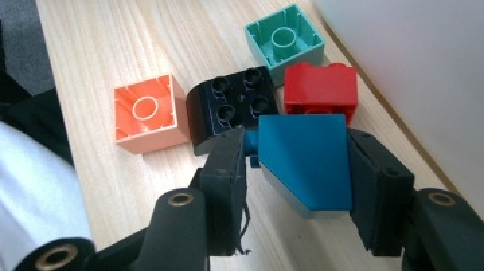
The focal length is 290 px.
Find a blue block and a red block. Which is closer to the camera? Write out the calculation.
Blue block: at (301, 142), depth ≈ 9.6 cm
Red block: at (320, 93), depth ≈ 12.6 cm
Depths: 9.6 < 12.6
Closer: blue block
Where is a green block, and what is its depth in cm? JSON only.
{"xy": [285, 42], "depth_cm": 15.8}
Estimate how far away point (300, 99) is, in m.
0.126
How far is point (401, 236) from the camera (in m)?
0.075
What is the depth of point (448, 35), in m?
0.090
